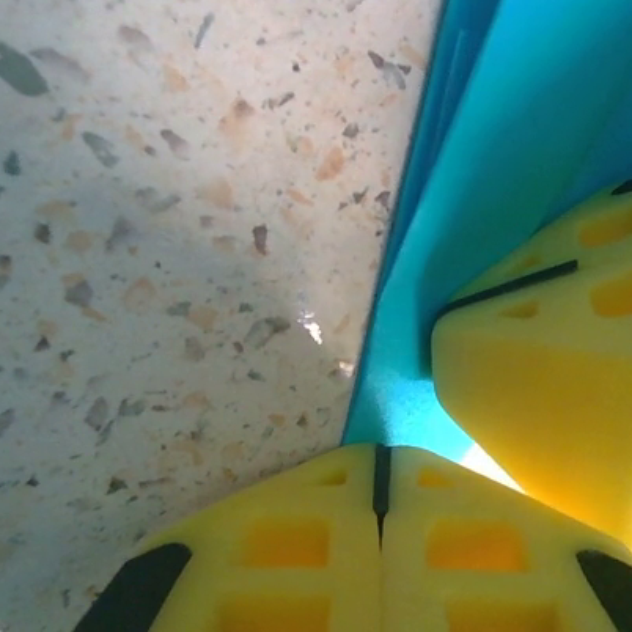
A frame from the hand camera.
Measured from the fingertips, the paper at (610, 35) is 7.6 centimetres away.
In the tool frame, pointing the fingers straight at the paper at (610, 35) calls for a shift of 3.4 centimetres to the right and 6.0 centimetres up.
